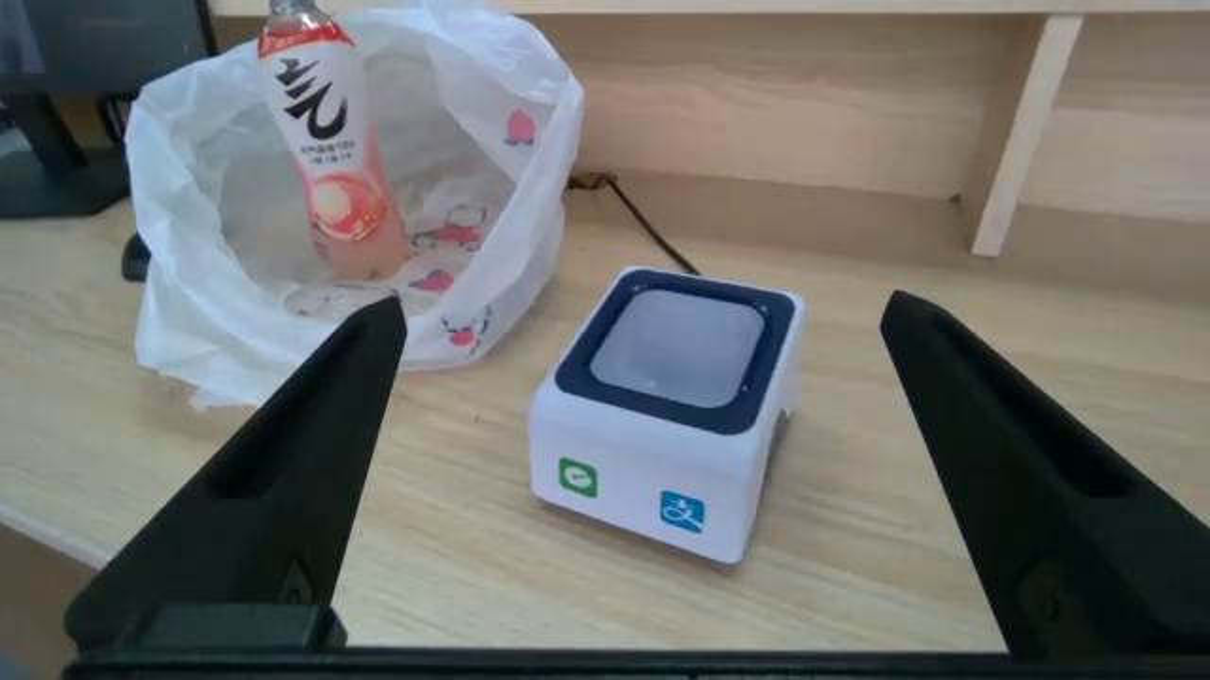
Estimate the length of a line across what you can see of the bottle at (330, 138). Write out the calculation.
Real span ≈ 5.5 cm
Edges: (291, 148), (371, 128)
Apparent span = √((371 - 291)² + (148 - 128)²) = 82 px
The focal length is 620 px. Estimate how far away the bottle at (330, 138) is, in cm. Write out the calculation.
Depth = focal length · real span / apparent span = 620 · 5.5 / 82 = 41.6 cm
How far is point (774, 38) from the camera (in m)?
0.515
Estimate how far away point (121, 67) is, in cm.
61.1
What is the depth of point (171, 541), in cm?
6.9
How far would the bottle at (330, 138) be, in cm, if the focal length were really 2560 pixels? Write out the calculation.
Depth = focal length · real span / apparent span = 2560 · 5.5 / 82 = 171.7 cm
